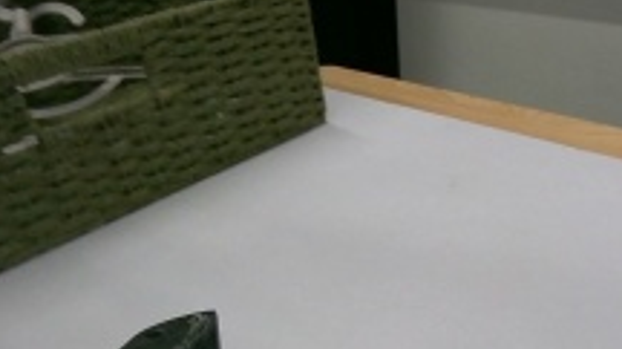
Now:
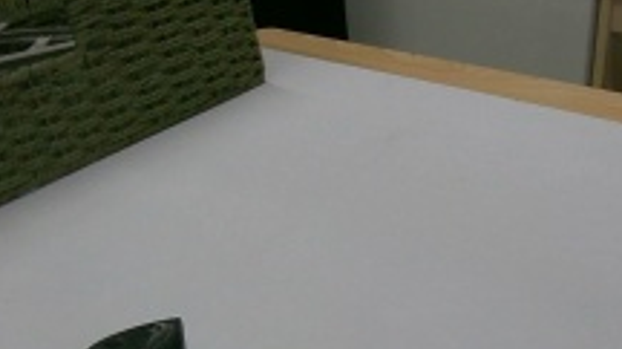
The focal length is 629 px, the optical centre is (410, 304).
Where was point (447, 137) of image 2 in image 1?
[509, 185]
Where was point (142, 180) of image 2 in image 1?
[205, 220]
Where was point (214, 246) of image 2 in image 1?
[275, 292]
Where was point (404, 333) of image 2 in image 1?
out of view
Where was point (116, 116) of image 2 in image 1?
[182, 156]
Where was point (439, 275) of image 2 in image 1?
[502, 333]
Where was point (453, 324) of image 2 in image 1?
out of view
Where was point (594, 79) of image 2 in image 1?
out of view
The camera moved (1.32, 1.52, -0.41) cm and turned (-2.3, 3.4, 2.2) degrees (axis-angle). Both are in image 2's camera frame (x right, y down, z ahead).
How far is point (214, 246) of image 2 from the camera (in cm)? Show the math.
Match in image 1: (275, 292)
Lens distortion: small
With the camera's turn undone = (275, 292) rotated by (2.3, -3.4, -2.2) degrees = (234, 272)
Disparity in y = 272 − 246 = 26 px
Pixels from centre = 272 − 304 = -32 px
Depth = (focal length × move down − pixels from centre × move ahead) ÷ disparity = (629 × 1.52 − (-32) × (-0.41)) ÷ 26 = (956.08 − 13.12) ÷ 26 = 942.96 ÷ 26 = 36.3 cm
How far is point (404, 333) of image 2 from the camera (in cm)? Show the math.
Match in image 1: out of view, so can't triangulate
Depth by eye ≈ 29.1 cm
